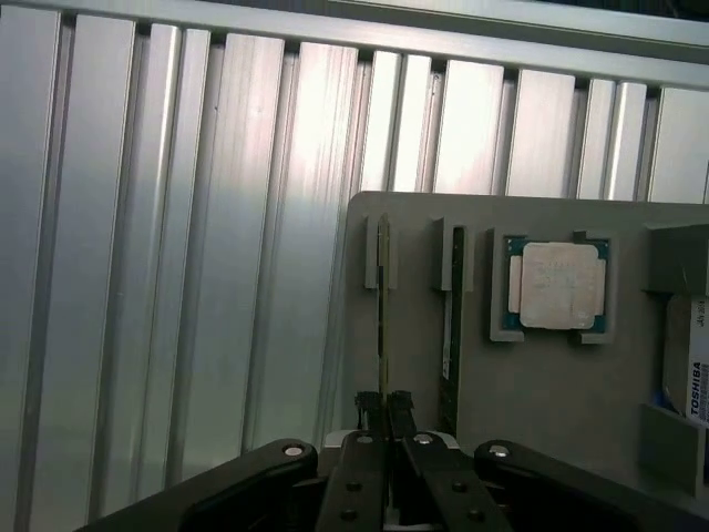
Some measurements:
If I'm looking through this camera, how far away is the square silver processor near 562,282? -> ~21.8 cm
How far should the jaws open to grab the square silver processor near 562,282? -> ~4.4 cm
